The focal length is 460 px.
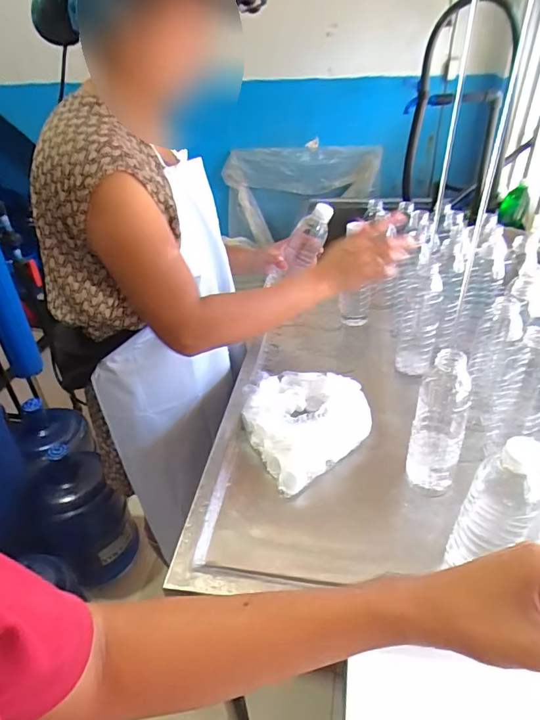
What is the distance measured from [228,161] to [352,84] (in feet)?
1.784

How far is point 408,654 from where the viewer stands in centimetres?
48.8

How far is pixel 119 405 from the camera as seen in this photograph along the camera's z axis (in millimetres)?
834

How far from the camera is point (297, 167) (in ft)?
5.496

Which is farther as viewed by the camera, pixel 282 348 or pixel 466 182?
pixel 466 182

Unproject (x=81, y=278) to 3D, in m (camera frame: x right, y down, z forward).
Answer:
(-0.291, -0.126, 0.707)

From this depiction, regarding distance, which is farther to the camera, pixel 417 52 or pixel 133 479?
pixel 417 52

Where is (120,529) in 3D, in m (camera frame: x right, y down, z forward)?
(-0.435, 0.495, 1.335)

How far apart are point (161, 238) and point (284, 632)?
1.717 ft

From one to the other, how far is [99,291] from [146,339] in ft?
0.339

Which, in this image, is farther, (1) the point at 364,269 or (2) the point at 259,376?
(2) the point at 259,376

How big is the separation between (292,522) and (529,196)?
928mm

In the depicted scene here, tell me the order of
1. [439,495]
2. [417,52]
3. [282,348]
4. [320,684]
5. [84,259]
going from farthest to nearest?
1. [417,52]
2. [320,684]
3. [282,348]
4. [84,259]
5. [439,495]

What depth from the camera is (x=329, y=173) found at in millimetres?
1664

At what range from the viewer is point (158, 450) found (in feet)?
2.920

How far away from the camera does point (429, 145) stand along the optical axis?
150.2 cm

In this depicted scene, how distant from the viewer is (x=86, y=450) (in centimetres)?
141.1

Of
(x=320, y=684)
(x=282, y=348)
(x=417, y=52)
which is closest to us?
(x=282, y=348)

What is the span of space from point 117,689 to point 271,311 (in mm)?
499

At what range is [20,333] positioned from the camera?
4.795 feet

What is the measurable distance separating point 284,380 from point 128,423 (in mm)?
308

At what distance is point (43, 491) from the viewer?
1.245m

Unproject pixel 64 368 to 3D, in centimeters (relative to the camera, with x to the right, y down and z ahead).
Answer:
(-37.3, 1.5, 83.0)
